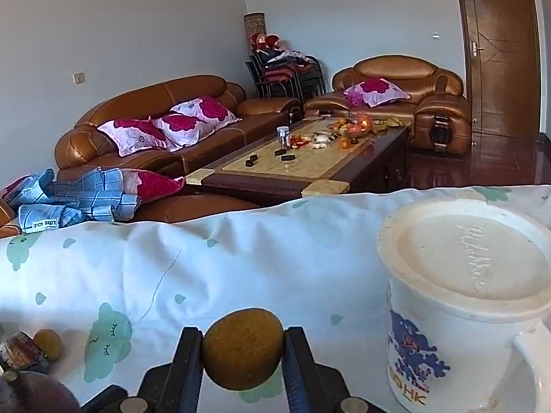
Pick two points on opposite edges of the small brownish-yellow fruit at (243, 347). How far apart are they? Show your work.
Physical size ≈ 2.7 cm
Edge pixels: (243, 309), (243, 390)
Size in the image = 390 - 309 = 81 px
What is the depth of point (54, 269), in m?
0.298
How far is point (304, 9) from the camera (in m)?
3.535
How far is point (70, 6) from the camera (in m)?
2.235
